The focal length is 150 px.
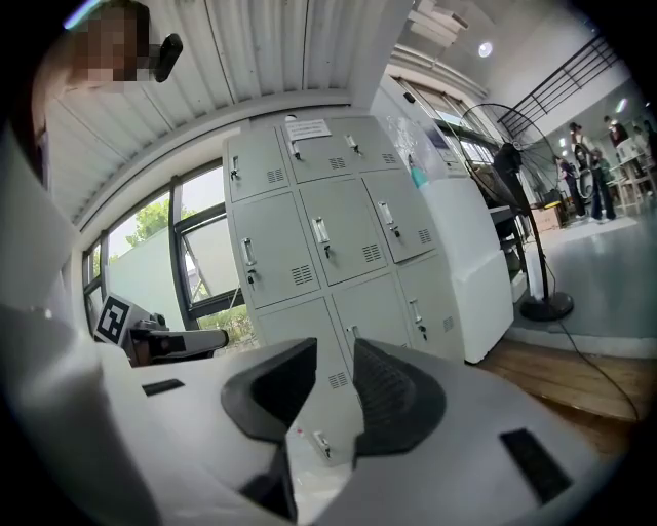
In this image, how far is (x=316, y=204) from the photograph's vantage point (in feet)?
2.015

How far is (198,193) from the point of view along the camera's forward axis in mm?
1277

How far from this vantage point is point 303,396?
3.21 inches

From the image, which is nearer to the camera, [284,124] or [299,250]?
[299,250]

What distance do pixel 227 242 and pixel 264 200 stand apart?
0.968 meters

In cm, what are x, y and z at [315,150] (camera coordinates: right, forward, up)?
(-8.3, 65.0, 55.0)

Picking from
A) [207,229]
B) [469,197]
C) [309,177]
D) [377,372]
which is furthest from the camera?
[207,229]

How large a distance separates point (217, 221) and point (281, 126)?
1.102m

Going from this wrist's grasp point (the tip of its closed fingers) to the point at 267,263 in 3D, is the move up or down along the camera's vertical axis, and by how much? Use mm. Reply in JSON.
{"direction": "up", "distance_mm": 56}

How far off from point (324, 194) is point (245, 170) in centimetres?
39.0

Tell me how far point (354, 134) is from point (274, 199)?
1.916 feet

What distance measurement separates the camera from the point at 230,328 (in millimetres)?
1171

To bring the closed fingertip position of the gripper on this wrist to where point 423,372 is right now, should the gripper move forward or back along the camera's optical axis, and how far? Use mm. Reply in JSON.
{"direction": "back", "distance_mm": 51}

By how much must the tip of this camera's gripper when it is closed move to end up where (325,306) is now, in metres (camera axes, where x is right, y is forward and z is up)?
(-0.019, 0.462, -0.106)

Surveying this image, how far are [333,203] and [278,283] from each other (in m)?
0.387

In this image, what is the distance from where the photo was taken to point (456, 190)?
686 mm

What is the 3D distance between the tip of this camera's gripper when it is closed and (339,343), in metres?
0.517

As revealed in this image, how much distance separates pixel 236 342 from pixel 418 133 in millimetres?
2954

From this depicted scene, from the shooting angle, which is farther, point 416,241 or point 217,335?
point 416,241

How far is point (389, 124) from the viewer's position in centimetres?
75.7

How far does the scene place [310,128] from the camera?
66.3cm

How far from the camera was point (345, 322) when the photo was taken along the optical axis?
570 millimetres

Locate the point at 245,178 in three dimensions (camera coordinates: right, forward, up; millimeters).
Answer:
(-388, 587, 384)

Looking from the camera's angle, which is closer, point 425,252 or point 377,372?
point 377,372

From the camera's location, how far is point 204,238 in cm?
123.9

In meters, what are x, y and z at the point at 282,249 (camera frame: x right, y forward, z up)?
(-0.191, 0.574, 0.057)

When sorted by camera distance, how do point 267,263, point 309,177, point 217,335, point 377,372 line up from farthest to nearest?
point 309,177 → point 267,263 → point 217,335 → point 377,372
